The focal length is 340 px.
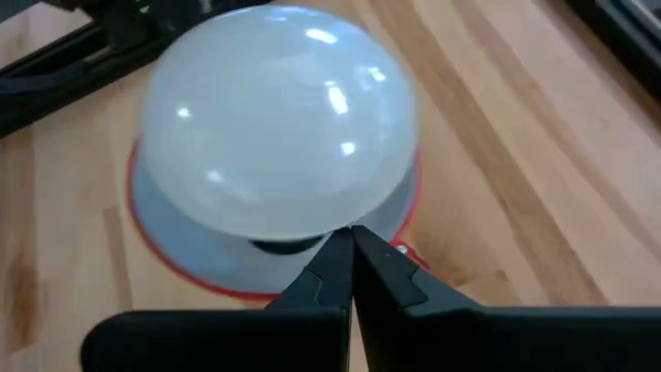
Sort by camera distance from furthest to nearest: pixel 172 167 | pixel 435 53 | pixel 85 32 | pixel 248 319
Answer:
pixel 85 32
pixel 435 53
pixel 172 167
pixel 248 319

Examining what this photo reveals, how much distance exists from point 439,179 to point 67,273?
13.20 inches

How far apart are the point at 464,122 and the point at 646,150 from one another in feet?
0.392

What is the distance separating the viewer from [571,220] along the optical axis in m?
0.226

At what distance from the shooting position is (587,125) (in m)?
0.243

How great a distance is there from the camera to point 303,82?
0.357 feet

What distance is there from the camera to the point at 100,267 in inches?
11.73

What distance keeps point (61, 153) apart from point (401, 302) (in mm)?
419

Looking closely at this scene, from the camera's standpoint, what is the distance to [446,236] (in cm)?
24.1

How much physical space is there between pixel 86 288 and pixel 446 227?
309mm

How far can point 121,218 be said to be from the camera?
0.310 metres

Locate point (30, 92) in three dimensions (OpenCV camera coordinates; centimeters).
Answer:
(-31.0, -9.8, 34.5)

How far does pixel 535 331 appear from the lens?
38 millimetres

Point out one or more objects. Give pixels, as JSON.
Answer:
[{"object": "shade", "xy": [165, 248]}]

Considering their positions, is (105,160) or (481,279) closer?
(481,279)

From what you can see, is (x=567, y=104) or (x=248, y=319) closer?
(x=248, y=319)

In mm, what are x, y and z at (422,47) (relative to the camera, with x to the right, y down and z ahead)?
(80, -123, 295)

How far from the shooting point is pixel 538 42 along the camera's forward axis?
272 mm
